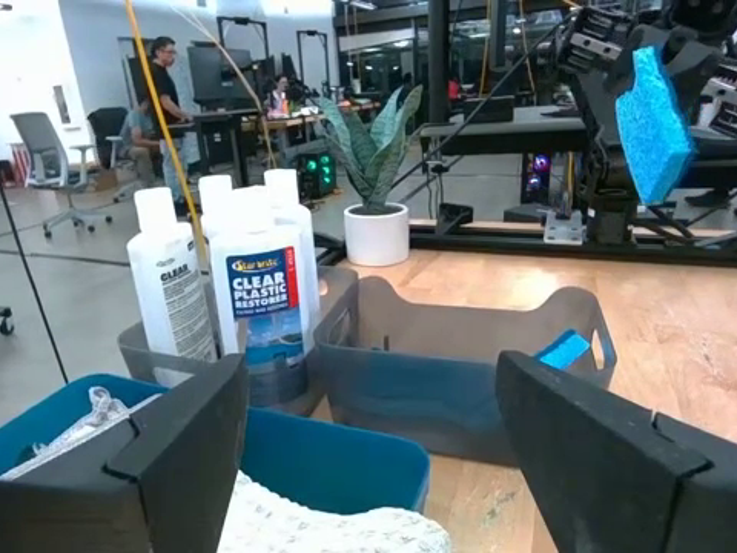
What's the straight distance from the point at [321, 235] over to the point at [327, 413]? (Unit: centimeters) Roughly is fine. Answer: 39
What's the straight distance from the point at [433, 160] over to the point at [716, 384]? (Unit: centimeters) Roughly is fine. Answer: 86
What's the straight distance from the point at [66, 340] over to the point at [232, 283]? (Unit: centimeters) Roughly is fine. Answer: 252
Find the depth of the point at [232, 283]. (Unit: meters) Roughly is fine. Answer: 0.34
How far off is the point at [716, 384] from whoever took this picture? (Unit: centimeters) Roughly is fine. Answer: 42
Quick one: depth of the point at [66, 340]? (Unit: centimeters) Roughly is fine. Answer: 238
